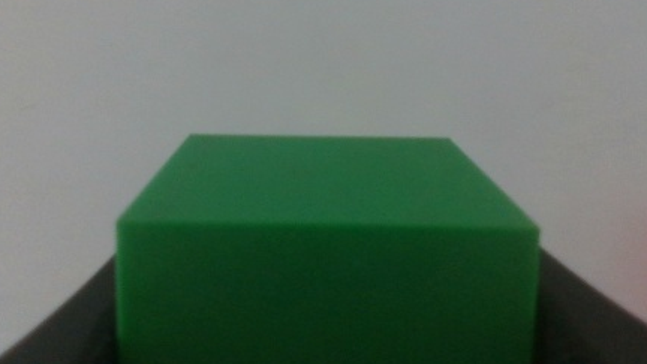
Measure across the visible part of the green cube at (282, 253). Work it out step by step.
Actual span ≈ 5.4 cm
Endpoints: (117, 253), (538, 253)
Span in the image = 538 − 117 = 421 px
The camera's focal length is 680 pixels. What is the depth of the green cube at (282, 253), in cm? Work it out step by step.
Distance = focal length × actual span ÷ span in the image = 680 × 5.4 ÷ 421 = 8.7 cm
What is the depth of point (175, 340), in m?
0.084
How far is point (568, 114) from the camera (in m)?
0.265
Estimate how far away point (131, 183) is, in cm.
26.5
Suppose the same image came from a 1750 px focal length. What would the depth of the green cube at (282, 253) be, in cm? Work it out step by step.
Distance = focal length × actual span ÷ span in the image = 1750 × 5.4 ÷ 421 = 22.4 cm
